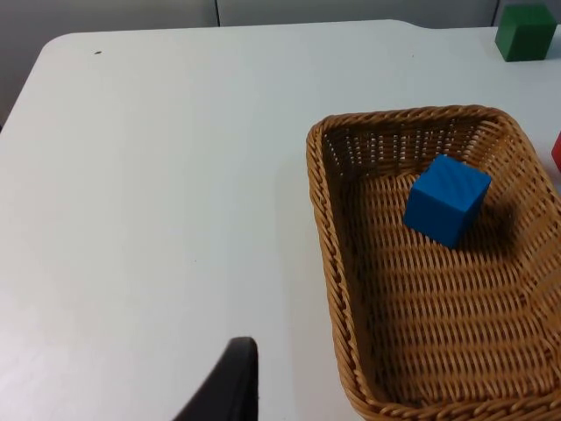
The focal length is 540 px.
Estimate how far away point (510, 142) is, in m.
0.495
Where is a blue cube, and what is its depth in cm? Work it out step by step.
Position in the image: (446, 198)
Edges: (427, 235), (462, 163)
Size in pixels = sqrt((462 - 427)^2 + (235 - 163)^2) = 80 px
Real size: about 6.9 cm
Distance = focal length * real size / size in pixels = 540 * 6.9 / 80 = 46.6 cm
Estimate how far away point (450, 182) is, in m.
0.457
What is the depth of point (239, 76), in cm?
68.4
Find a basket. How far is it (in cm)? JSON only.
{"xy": [326, 228], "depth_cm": 42.7}
